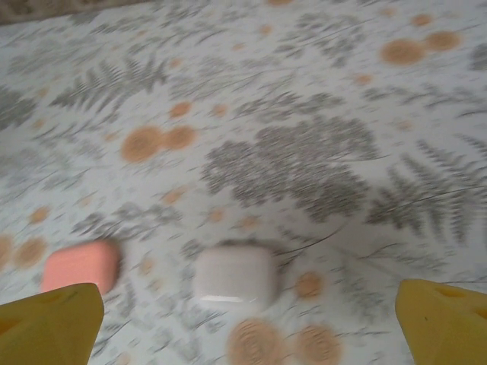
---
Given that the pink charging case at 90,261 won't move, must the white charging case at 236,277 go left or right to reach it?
left
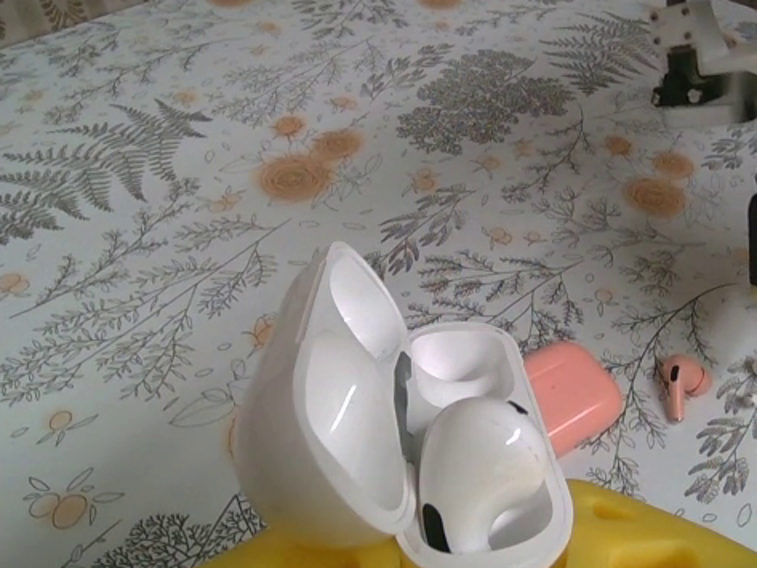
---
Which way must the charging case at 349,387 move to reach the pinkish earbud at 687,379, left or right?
right
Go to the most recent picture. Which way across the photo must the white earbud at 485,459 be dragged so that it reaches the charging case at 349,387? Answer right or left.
left
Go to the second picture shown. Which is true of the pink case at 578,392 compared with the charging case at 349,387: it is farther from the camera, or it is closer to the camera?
farther
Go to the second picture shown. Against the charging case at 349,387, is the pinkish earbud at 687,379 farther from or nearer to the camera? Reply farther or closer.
farther
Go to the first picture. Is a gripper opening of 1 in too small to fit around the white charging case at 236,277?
yes
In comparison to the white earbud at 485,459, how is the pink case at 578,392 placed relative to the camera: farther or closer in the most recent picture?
farther
